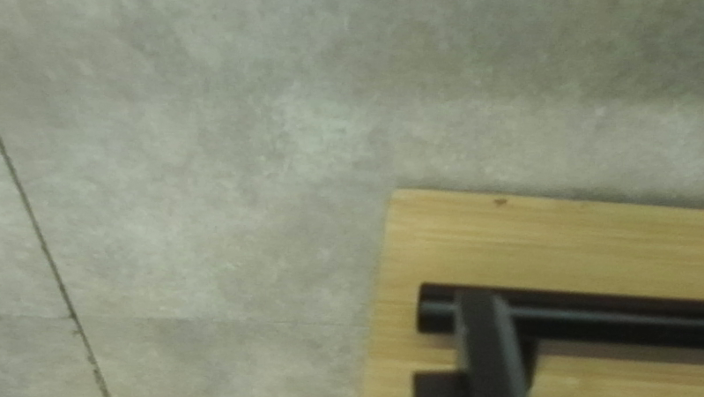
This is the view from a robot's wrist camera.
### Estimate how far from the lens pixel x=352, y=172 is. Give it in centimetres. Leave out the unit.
31.1

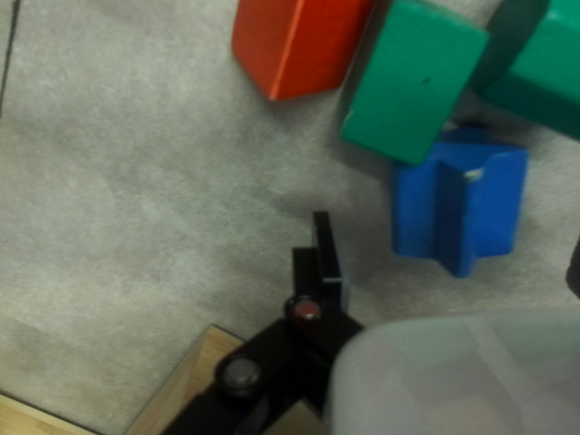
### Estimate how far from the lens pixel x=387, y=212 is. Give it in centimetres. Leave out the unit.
18.4

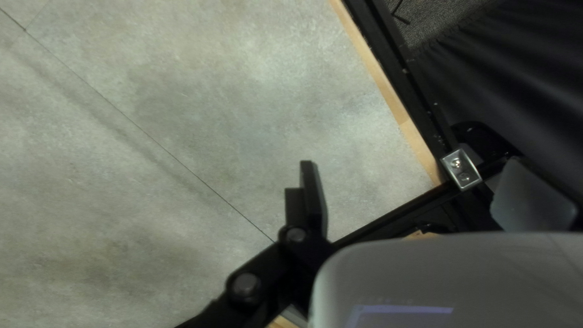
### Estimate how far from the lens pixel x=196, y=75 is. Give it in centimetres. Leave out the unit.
23.2

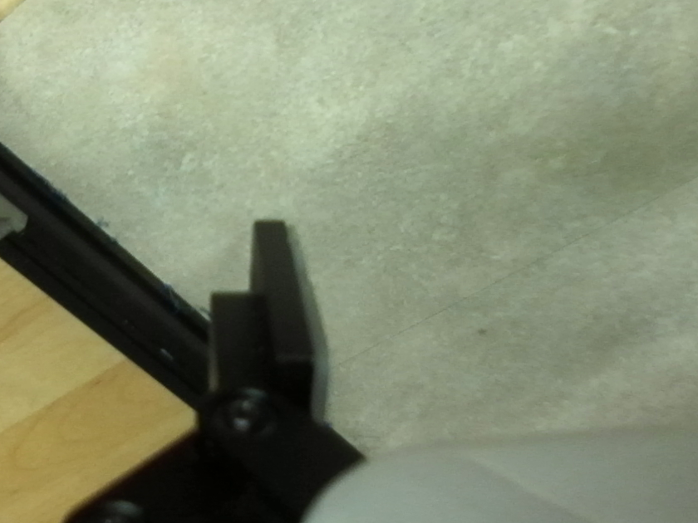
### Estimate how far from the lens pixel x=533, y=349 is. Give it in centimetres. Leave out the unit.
33.4

